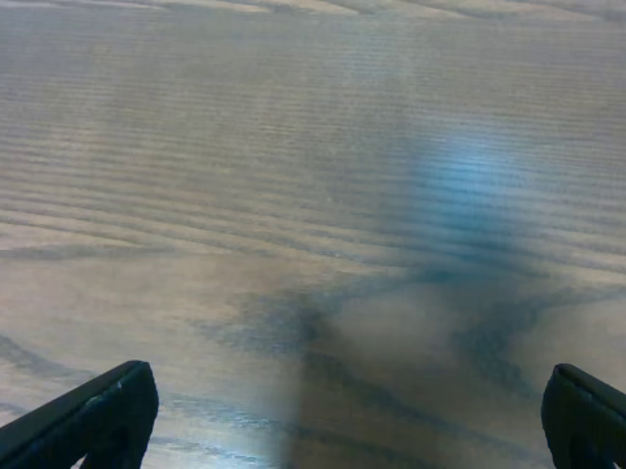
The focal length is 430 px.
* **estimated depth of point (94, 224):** 9 inches.
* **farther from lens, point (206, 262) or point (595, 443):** Point (206, 262).
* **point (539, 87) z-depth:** 9 inches.
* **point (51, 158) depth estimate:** 10 inches.
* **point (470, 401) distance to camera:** 7 inches.
